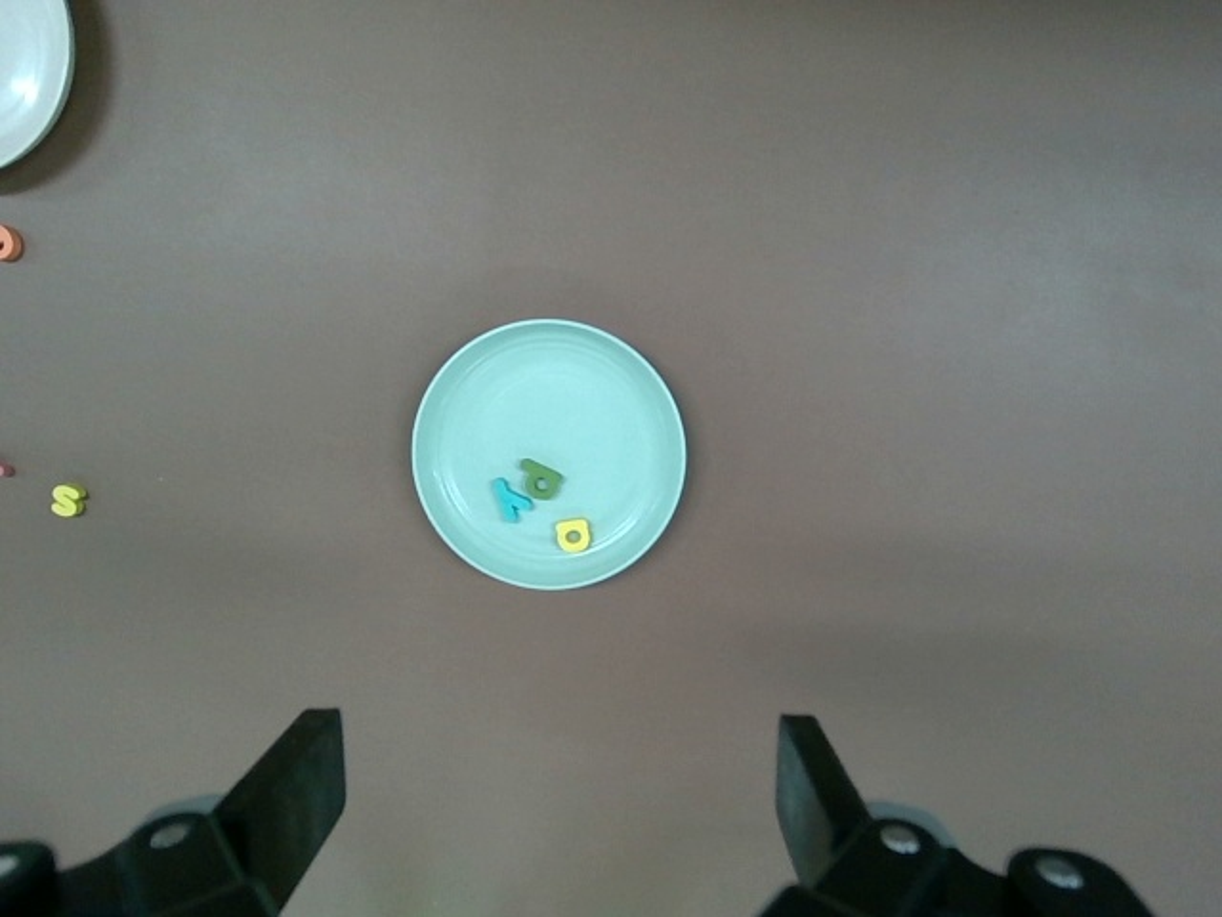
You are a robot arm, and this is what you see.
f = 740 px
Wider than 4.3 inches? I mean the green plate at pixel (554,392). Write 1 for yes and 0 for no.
1

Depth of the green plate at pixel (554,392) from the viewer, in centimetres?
Looks like 54.2 centimetres.

